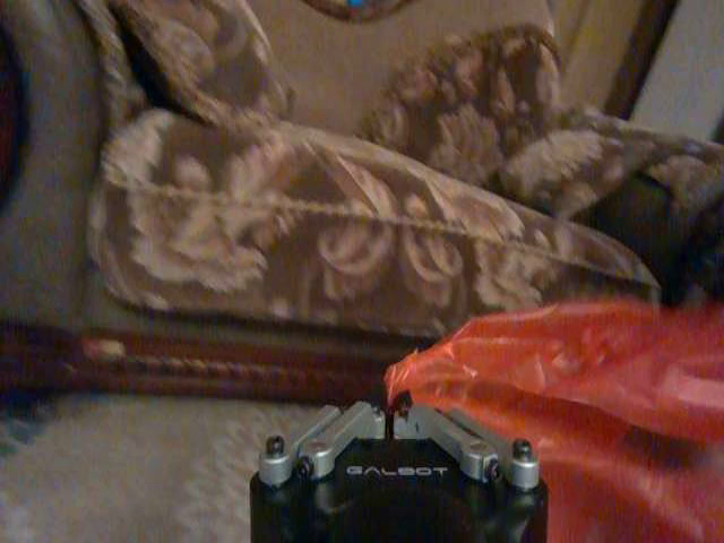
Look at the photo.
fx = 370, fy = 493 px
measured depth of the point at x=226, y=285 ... 59 cm
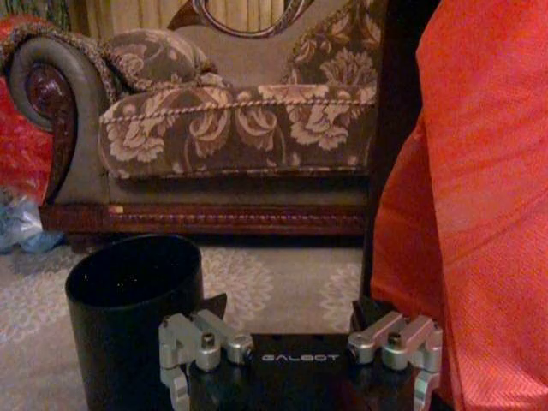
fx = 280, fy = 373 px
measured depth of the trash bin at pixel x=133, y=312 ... 40 cm
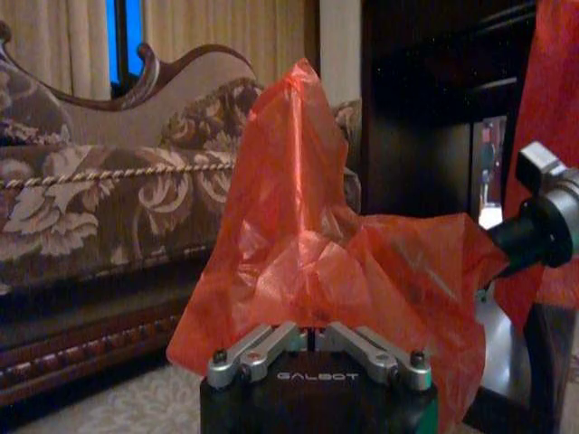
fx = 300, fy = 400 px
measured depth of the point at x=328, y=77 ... 278 cm
